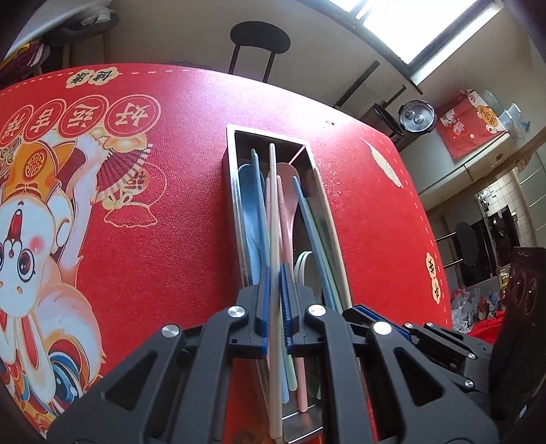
which of pixel (240,261) and pixel (405,321) does the camera see from farther away
[1] pixel (405,321)
[2] pixel (240,261)
1

How far does pixel (393,136) lie from the point of view of this shot?
[1] 0.69 metres
[2] 1.46 metres
[3] 0.48 metres
[4] 1.01 metres
4

Range to pixel (210,58)?
[1] 0.36 metres
[2] 0.78 metres
2

